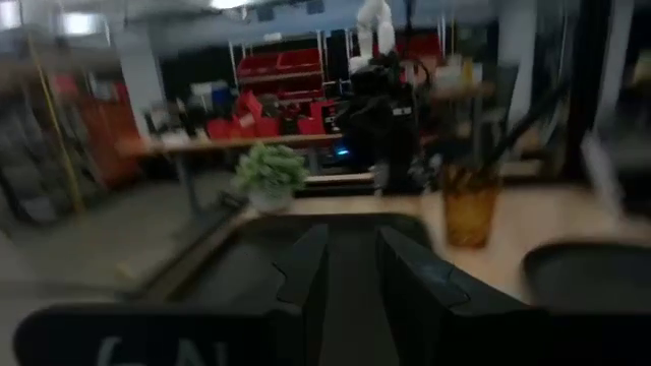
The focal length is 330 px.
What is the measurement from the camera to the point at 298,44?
15.111ft

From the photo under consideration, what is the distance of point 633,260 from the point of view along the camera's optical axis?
1.382ft

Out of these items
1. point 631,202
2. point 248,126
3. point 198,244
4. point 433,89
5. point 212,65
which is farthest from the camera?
point 212,65

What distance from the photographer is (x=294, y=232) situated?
600 mm

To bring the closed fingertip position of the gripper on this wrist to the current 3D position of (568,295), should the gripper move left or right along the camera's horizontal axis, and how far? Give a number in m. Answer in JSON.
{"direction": "right", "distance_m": 0.262}

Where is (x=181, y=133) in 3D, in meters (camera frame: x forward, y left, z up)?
(3.319, 1.481, 0.531)

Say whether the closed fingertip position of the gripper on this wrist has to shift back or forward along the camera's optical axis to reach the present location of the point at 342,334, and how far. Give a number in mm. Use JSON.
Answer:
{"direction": "forward", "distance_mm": 232}

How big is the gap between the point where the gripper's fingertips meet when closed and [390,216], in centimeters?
50.8

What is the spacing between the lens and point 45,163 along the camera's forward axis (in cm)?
356.7

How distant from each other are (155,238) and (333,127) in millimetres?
2832

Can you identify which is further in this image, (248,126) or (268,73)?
(268,73)

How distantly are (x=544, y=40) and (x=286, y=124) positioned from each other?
3581mm

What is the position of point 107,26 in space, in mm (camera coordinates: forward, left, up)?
(4437, 3006, 2170)

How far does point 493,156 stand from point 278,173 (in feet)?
1.536

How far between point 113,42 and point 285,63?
2.446 meters

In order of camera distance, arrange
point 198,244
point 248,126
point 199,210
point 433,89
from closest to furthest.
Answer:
point 198,244 → point 433,89 → point 248,126 → point 199,210

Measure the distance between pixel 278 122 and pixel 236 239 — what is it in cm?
198.4

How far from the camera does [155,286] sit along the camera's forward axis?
46.1 centimetres

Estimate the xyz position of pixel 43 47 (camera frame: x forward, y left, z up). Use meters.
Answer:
(3.854, 3.365, 1.642)

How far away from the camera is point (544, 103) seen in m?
0.664

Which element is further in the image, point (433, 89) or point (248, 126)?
point (248, 126)

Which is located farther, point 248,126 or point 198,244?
point 248,126

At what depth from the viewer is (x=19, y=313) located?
2.032 meters

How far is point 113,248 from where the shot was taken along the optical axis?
280.0 centimetres

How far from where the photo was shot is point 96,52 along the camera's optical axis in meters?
4.355

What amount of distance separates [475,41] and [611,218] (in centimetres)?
433.7

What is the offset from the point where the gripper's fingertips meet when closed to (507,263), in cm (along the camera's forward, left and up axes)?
(33.7, -23.4, -8.7)
